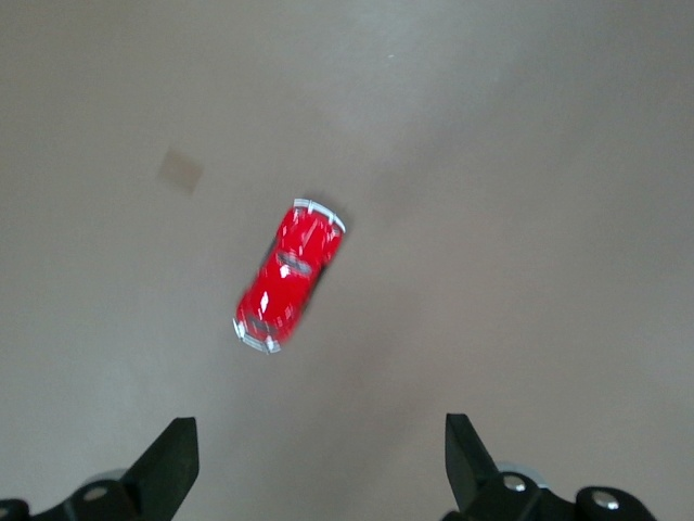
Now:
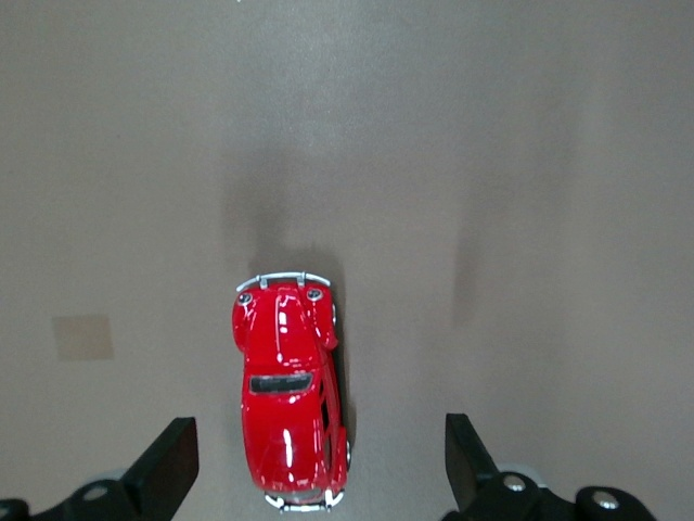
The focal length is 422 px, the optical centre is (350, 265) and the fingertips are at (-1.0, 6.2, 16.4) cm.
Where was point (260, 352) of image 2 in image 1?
[291, 244]
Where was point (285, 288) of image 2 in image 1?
[321, 219]
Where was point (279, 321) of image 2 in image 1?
[309, 235]
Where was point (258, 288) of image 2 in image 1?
[306, 209]
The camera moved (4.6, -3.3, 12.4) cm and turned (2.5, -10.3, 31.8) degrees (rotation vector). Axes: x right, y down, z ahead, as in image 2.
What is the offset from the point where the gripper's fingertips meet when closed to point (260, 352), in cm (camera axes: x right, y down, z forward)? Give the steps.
Same point in image 1: (291, 244)
Lens distortion: small
Without the rotation = (291, 244) rotated by (-2.5, 10.3, -31.8) degrees = (366, 275)
Parallax in x = 366 − 260 = 106 px
Pixels from centre = 366 − 350 = 16 px
Depth = (focal length × move right − pixels from centre × move ahead) ÷ parallax = (422 × 4.6 − 16 × 12.4) ÷ 106 = (1941.2 − 198.4) ÷ 106 = 1742.8 ÷ 106 = 16.4 cm
Right of the camera = (x − centre x) × depth ÷ focal length = (260 − 350) × 16.4 ÷ 422 = -3.5 cm
Down from the camera = (y − centre y) × depth ÷ focal length = (352 − 265) × 16.4 ÷ 422 = 3.4 cm
From the fingertips = (right, down, depth) − fingertips = (-3.5, 3.4, 16.4) − (-1.0, 6.2, 16.4) = (-2.5, -2.8, 0.0) cm
Between the fingers? no
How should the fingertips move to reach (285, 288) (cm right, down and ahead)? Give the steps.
Same point in image 1: (321, 219)
Lens distortion: small
Without the rotation = (321, 219) rotated by (-2.5, 10.3, -31.8) degrees = (378, 238)
Parallax in x = 378 − 285 = 93 px
Pixels from centre = 378 − 350 = 28 px
Depth = (focal length × move right − pixels from centre × move ahead) ÷ parallax = (422 × 4.6 − 28 × 12.4) ÷ 93 = (1941.2 − 347.2) ÷ 93 = 1594 ÷ 93 = 17.1 cm
Right of the camera = (x − centre x) × depth ÷ focal length = (285 − 350) × 17.1 ÷ 422 = -2.6 cm
Down from the camera = (y − centre y) × depth ÷ focal length = (288 − 265) × 17.1 ÷ 422 = 0.9 cm
From the fingertips = (right, down, depth) − fingertips = (-2.6, 0.9, 17.1) − (-1.0, 6.2, 16.4) = (-1.6, -5.3, 0.7) cm
Between the fingers? no
